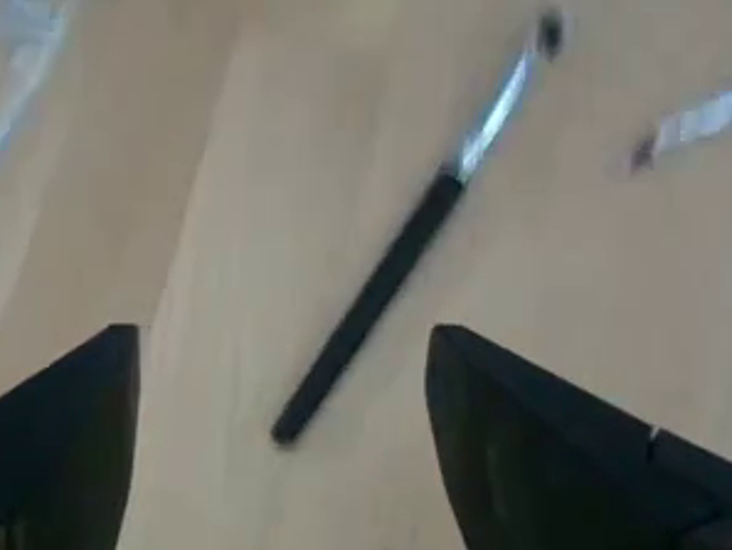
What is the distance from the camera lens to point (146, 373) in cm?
8.6

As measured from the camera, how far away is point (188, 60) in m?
0.233

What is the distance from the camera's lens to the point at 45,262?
22.2 cm

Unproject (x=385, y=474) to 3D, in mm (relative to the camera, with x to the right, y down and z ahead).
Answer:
(4, 47, 194)

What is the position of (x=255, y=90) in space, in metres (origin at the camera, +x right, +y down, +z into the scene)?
(-0.032, -0.053, 0.227)

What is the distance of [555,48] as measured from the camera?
21.7 centimetres

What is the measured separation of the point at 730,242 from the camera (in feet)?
0.650

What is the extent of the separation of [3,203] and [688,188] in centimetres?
18.7

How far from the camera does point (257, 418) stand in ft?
0.662

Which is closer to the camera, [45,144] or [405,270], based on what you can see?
[405,270]

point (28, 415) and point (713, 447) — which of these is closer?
point (28, 415)

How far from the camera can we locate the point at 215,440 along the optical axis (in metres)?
0.202

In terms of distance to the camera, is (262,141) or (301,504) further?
(262,141)

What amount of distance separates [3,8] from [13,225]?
0.080 m

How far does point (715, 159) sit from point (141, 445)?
16.8 cm

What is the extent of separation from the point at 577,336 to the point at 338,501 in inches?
2.66

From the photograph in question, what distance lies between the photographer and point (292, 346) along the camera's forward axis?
0.205 metres
